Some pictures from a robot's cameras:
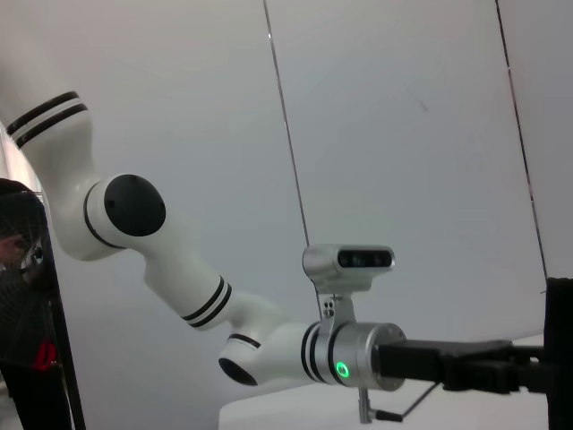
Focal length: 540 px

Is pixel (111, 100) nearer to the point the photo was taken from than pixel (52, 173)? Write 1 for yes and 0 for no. 0
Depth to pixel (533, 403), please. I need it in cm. Around 68.7 centimetres.
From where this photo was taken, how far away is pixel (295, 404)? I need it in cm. Around 79.6 centimetres.
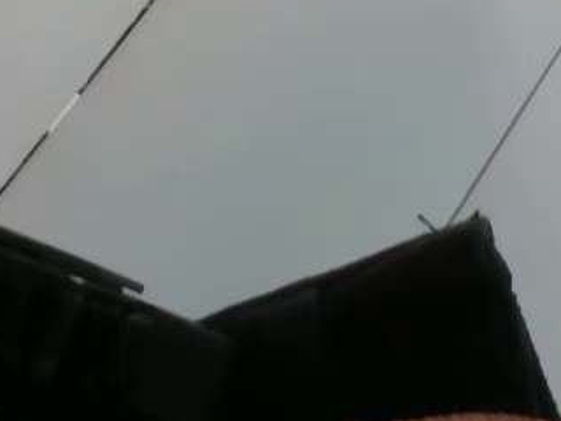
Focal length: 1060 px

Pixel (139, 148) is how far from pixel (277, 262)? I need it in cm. Around 15.9 centimetres.
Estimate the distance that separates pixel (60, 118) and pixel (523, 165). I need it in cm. Around 37.4 centimetres.
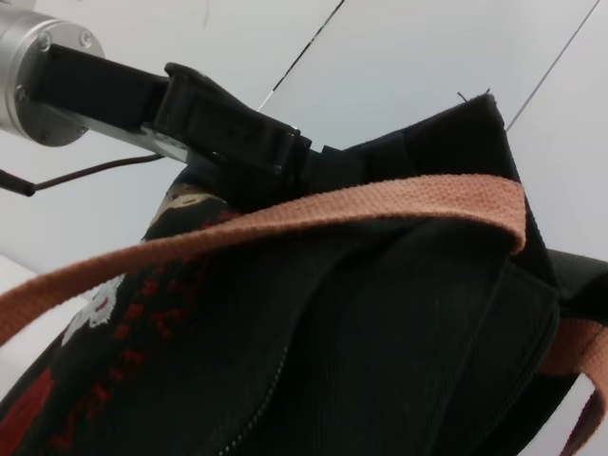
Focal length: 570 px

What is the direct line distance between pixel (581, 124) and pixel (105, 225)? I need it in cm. Around 59.2 centimetres.
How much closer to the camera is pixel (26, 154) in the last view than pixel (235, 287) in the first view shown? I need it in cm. 14.0 centimetres.
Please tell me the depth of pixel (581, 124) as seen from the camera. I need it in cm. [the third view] Around 61.2 centimetres.
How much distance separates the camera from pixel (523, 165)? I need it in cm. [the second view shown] Around 68.3 centimetres.
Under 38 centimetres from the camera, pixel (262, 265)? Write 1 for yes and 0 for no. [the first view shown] 0
